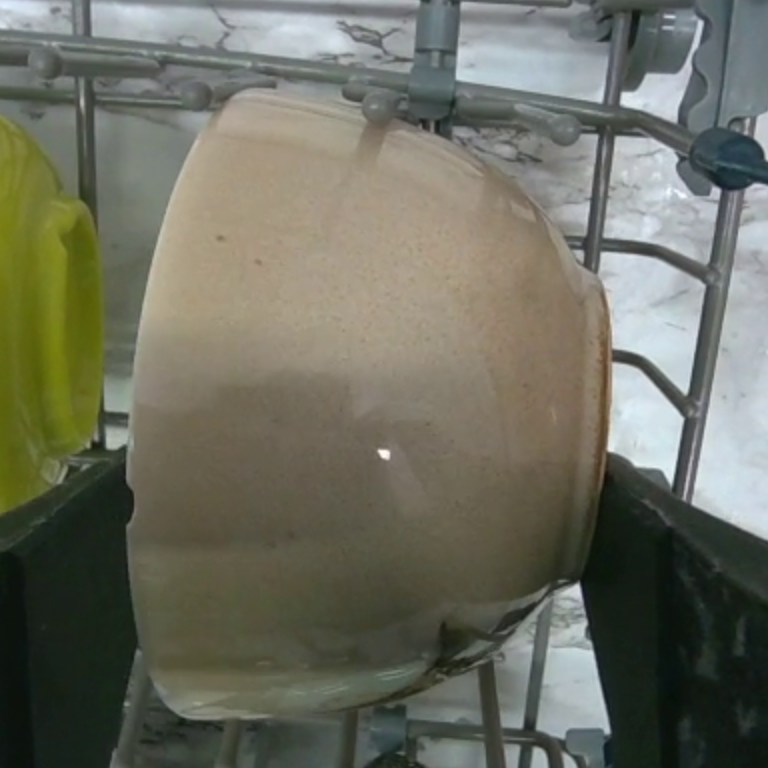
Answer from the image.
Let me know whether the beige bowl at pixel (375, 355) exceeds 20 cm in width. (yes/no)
no

